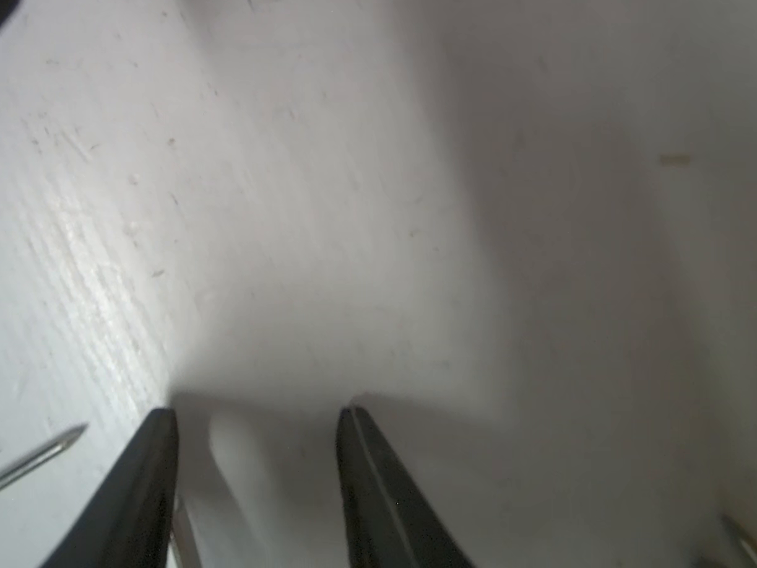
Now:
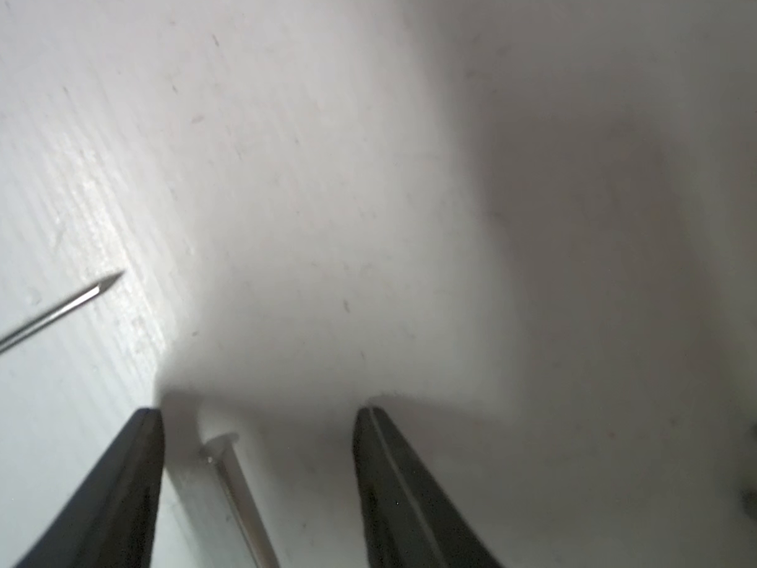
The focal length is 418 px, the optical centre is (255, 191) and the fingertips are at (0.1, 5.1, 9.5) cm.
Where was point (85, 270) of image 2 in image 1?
[48, 420]
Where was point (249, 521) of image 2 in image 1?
out of view
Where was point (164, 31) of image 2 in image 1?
[126, 190]
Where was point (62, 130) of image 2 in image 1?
[27, 283]
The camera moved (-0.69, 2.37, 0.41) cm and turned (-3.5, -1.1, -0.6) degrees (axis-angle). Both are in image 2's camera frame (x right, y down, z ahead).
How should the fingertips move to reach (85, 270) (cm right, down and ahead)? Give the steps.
In image 1: (48, 420)
Lens distortion: small, but non-square pixels can throw off triangulation
Estimated depth ≈ 8.9 cm
Right of the camera = (x − centre x) × depth / focal length = (85 − 255) × 8.9 / 418 = -3.6 cm
Down from the camera = (y − centre y) × depth / focal length = (270 − 191) × 8.9 / 418 = 1.7 cm
From the fingertips = (right, down, depth) − fingertips = (-3.6, 1.7, 8.9) − (0.1, 5.1, 9.5) = (-3.7, -3.4, -0.6) cm
Would closing now pinch that exact spot? no
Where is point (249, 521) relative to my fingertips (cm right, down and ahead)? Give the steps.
In image 1: out of view, so can't triangulate
Estimated depth ≈ 9.3 cm
Right of the camera ≈ -0.1 cm
Down from the camera ≈ 6.8 cm
From the fingertips = (right, down, depth) − fingertips = (-0.1, 6.8, 9.3) − (0.1, 5.1, 9.5) = (-0.2, 1.7, -0.2) cm
Would closing now pinch that exact spot? maybe
